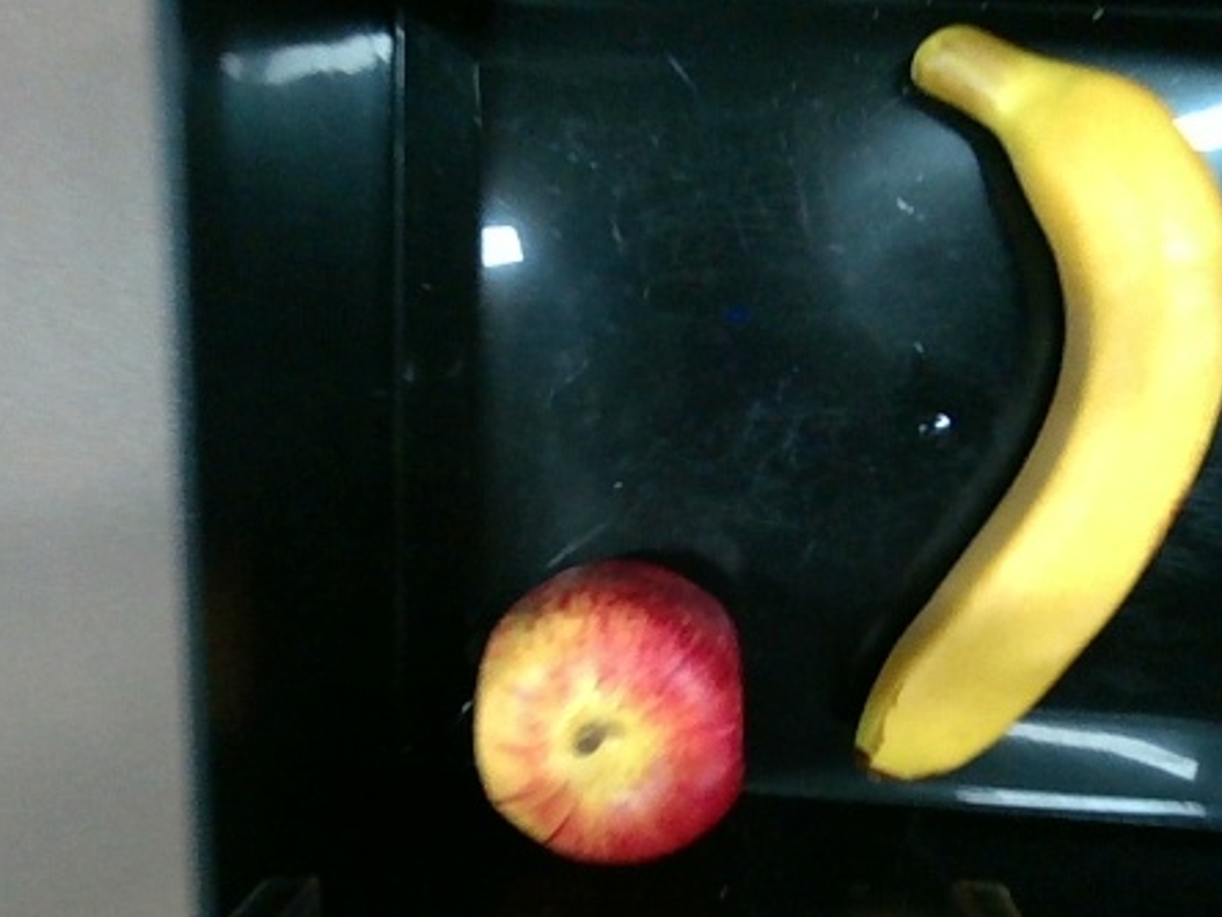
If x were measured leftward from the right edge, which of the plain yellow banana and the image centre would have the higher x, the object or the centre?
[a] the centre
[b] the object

[a] the centre

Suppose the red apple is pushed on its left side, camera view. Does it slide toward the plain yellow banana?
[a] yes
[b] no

[a] yes

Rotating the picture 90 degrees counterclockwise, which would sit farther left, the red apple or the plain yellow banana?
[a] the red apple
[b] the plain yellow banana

[b] the plain yellow banana

